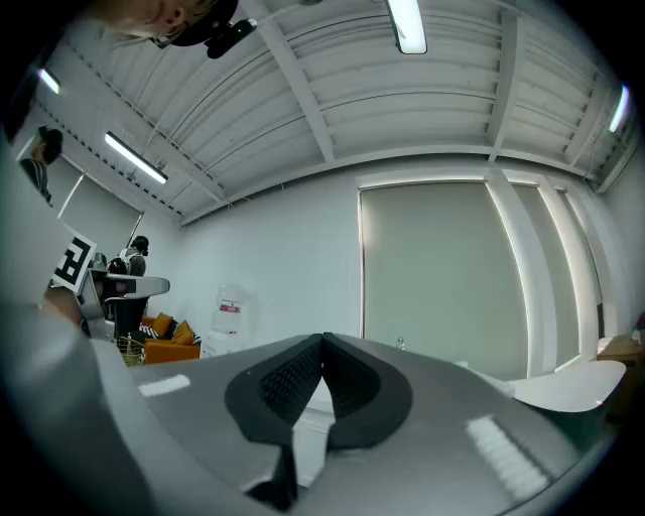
The 3D distance between the surface at (258, 241) and the surface at (254, 286) comes to 0.5 meters.
The 3D distance between the surface at (217, 132) and the surface at (249, 143) comes to 0.4 meters.
The 3D distance between the surface at (253, 151) and the surface at (351, 230) comes to 1.6 meters.
The distance between the camera and the surface at (249, 143) comes out to 1.4 meters.
Judging by eye, the surface at (216, 195) is 2.1 meters from the camera.
